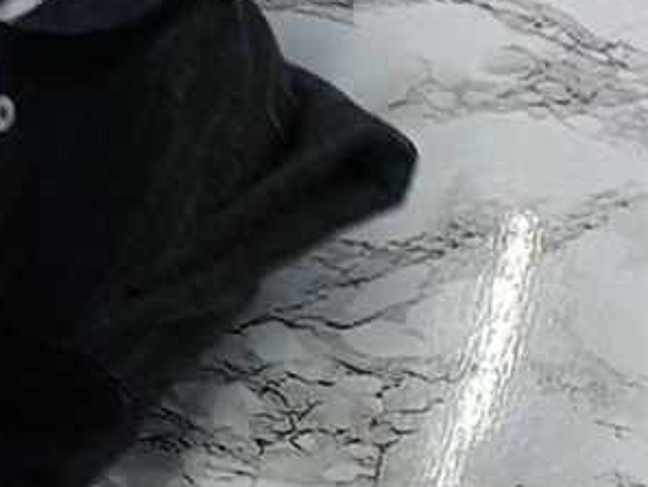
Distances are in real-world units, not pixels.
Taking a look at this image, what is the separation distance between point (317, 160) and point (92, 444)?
0.09m

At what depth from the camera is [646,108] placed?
25.7 cm

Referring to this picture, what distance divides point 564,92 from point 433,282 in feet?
0.28

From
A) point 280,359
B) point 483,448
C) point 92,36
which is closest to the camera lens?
point 92,36

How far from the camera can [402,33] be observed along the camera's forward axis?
28.6cm

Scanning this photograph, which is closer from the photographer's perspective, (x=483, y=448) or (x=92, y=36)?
(x=92, y=36)

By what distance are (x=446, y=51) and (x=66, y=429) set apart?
194mm

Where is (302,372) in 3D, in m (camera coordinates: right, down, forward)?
(-0.007, 0.044, 0.257)

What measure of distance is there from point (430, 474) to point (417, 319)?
0.05 m

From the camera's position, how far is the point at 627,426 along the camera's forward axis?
22.8 centimetres

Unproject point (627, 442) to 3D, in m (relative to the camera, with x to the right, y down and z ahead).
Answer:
(0.099, 0.065, 0.227)

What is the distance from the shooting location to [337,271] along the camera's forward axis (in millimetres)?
264

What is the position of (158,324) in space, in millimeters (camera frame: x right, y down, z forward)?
(-41, 21, 186)

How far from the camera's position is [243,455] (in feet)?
0.83

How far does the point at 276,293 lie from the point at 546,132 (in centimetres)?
11.3

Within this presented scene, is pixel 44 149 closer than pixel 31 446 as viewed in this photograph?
No

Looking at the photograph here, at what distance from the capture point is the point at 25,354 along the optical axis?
161mm

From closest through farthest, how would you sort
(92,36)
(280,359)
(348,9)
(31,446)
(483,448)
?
1. (31,446)
2. (92,36)
3. (483,448)
4. (280,359)
5. (348,9)

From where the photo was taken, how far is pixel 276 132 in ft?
0.63

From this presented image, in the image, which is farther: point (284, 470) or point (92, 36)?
point (284, 470)

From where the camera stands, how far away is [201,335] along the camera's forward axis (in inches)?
7.62

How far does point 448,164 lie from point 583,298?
6.8 cm

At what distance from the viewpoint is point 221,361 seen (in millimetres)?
264
